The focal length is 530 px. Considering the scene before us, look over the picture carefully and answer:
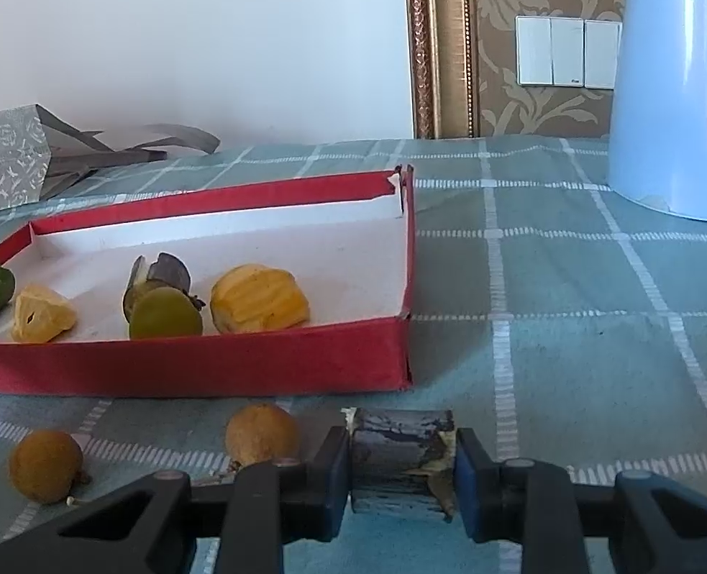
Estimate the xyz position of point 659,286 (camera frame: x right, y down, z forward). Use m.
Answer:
(0.173, -0.001, 0.269)

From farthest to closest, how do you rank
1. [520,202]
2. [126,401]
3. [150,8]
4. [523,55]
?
[150,8] → [523,55] → [520,202] → [126,401]

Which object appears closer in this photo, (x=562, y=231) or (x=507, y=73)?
(x=562, y=231)

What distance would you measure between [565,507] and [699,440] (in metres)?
0.138

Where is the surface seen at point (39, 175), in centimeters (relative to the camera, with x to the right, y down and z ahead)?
(-37.1, -13.3, 54.6)

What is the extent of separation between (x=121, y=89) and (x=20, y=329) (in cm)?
68.3

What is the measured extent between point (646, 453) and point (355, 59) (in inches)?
27.44

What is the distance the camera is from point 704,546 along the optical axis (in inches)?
2.19

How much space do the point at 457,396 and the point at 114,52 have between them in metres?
0.843

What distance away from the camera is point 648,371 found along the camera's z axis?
20.7 cm

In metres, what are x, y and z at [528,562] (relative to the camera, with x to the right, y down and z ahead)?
(0.022, 0.036, 0.060)

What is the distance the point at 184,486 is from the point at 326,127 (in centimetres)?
75.7

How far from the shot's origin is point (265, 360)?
0.208 metres

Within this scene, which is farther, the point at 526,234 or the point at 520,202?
the point at 520,202

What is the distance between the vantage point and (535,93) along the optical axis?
62.6 centimetres

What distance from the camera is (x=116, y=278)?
34.0 cm

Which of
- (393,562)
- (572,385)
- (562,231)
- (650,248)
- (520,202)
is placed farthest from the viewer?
(520,202)

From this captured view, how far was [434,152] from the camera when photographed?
550 millimetres

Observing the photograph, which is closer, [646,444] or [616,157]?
[646,444]

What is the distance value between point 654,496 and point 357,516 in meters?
0.113

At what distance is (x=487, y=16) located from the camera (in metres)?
0.593

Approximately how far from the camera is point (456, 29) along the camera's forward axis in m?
0.600

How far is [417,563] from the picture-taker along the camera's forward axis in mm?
145
